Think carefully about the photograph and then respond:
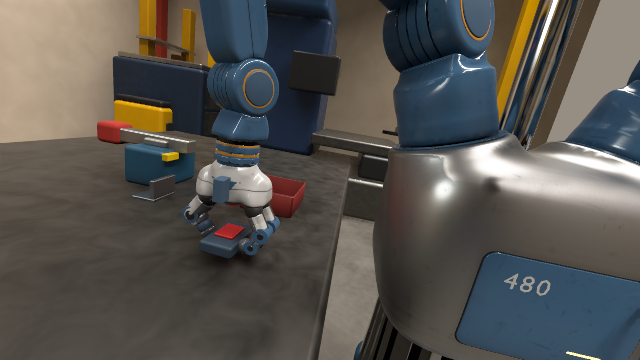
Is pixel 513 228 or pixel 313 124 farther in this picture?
pixel 313 124

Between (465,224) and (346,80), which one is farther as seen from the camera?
(346,80)

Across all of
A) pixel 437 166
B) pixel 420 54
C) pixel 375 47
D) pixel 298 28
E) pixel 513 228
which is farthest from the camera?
pixel 375 47

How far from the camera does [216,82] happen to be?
0.328 metres

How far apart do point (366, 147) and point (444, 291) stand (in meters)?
2.674

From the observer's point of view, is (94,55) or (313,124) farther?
(94,55)

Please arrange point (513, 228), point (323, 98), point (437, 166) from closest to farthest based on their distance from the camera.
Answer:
point (513, 228), point (437, 166), point (323, 98)

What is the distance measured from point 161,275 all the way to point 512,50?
4.281m

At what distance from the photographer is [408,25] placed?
1.150 ft

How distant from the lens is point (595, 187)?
286mm

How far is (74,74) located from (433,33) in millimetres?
4933

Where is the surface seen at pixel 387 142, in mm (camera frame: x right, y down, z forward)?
(874, -485, 3417)

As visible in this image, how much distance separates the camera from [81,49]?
361.7cm

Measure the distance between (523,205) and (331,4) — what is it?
3637 millimetres

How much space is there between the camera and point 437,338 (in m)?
0.333

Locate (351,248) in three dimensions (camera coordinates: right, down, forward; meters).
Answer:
(0.274, 0.596, 2.295)

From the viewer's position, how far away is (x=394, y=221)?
38.0 cm

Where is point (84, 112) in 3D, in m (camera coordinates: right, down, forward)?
(-3.409, -0.977, 3.820)

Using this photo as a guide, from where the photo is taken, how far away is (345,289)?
174.1 centimetres

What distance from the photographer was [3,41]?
2.840 meters

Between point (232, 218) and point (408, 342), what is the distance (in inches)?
14.92

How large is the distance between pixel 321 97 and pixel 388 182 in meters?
3.301

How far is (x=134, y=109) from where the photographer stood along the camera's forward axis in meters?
3.372
